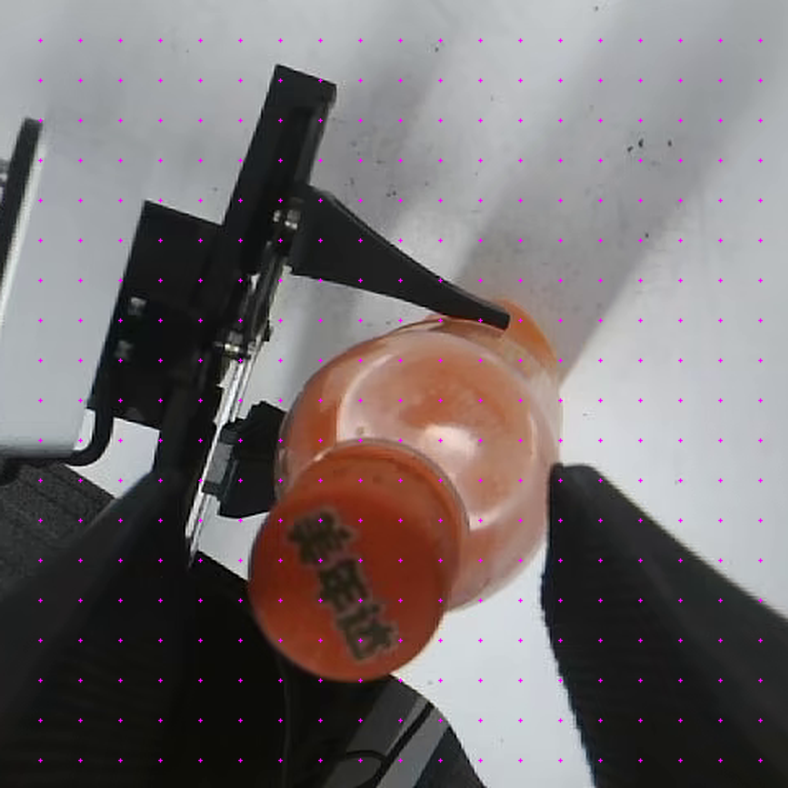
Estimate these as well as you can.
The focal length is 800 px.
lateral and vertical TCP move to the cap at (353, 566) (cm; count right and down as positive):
(-0.2, 0.0)
